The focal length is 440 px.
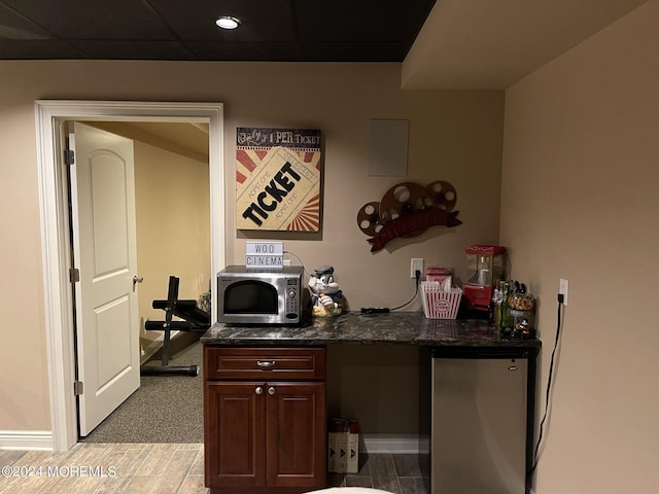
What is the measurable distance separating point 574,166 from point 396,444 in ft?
6.28

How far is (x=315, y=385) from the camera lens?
223 cm

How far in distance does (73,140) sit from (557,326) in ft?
9.47

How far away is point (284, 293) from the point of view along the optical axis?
92.2 inches

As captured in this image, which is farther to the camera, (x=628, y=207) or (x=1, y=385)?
(x=1, y=385)

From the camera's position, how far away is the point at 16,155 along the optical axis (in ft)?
8.58

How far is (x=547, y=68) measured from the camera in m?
2.12

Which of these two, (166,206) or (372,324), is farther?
(166,206)

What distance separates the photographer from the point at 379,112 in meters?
2.63

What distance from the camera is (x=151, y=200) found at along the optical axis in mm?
4523

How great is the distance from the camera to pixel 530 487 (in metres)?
2.31

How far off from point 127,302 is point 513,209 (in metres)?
2.85

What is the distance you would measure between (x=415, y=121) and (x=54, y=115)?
213 cm

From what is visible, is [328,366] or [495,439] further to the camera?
[328,366]

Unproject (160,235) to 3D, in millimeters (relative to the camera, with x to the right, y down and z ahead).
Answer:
(-1811, -127, 4727)

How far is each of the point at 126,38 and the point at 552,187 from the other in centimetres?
224

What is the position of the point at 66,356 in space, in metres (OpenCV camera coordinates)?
(-1.63, 0.68, 2.74)

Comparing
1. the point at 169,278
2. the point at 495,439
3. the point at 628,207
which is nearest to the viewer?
the point at 628,207

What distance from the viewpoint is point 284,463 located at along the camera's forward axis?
2.24 metres

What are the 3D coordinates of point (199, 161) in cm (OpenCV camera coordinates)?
(-176, -116, 598)

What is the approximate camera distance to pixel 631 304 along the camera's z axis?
1.54 m

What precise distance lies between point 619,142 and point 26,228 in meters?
3.07

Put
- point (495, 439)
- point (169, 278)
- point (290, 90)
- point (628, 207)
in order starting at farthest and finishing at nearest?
1. point (169, 278)
2. point (290, 90)
3. point (495, 439)
4. point (628, 207)
